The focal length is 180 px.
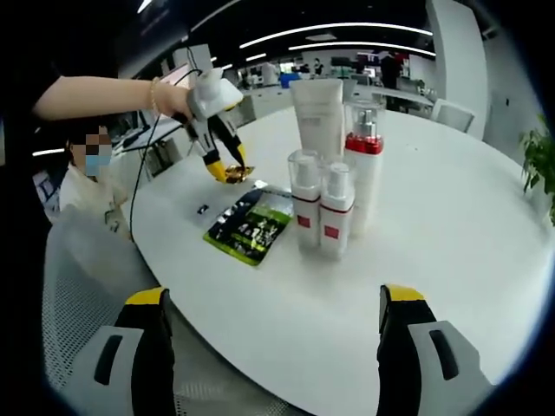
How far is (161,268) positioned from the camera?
0.24m

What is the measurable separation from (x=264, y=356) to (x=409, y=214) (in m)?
0.28

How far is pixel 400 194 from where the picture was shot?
0.27m

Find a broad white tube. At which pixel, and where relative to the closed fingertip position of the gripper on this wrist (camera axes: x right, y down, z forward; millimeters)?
[316, 117], offset (33, -153, 46)

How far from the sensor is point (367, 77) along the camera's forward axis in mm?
2683

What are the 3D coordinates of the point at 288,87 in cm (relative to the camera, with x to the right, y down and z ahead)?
(21.0, -187.5, 235.7)

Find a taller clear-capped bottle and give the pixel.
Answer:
(365, 165)

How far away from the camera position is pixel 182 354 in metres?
0.14

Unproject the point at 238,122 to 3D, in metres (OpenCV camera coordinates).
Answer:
(-0.744, -1.818, 3.487)

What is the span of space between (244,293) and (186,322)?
0.09 m

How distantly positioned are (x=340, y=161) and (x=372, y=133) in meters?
0.05

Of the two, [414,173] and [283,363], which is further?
[414,173]

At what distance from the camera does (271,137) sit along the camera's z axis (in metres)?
0.59

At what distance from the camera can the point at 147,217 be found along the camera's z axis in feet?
1.18

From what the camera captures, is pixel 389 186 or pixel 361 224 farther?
pixel 389 186

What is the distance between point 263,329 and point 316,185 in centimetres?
15.4

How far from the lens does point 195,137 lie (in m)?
0.28

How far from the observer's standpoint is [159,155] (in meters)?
1.27

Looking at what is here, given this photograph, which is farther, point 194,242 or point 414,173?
point 414,173
